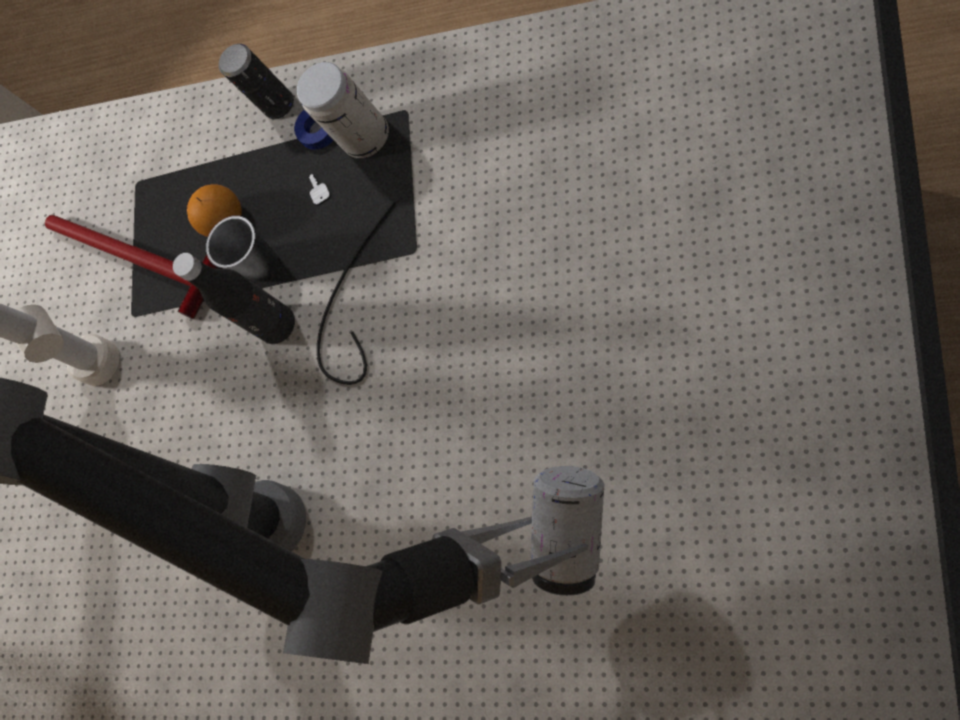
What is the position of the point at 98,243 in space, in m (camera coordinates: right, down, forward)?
(-0.585, -0.179, 1.722)

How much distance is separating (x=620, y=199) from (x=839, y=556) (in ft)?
1.735

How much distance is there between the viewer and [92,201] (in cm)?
178.6

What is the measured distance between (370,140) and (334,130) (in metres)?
0.062

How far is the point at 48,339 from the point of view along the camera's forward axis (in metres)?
1.537

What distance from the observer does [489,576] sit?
1.112 m

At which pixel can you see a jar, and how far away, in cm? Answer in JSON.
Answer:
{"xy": [567, 527], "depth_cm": 118.7}

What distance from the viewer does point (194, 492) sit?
1.286m

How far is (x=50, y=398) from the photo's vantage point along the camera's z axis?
1.697 m

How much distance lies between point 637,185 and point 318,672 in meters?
0.747

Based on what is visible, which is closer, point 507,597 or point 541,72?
point 507,597

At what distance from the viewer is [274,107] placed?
5.491 feet

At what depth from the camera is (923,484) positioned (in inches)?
48.86

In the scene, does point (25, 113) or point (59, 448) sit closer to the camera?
point (59, 448)

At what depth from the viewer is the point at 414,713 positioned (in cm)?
136.0

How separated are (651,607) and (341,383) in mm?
515

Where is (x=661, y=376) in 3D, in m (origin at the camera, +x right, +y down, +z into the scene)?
(0.223, 0.020, 1.380)

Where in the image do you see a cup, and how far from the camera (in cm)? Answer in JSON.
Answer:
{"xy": [236, 244], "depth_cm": 161.5}

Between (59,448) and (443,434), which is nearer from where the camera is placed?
(59,448)
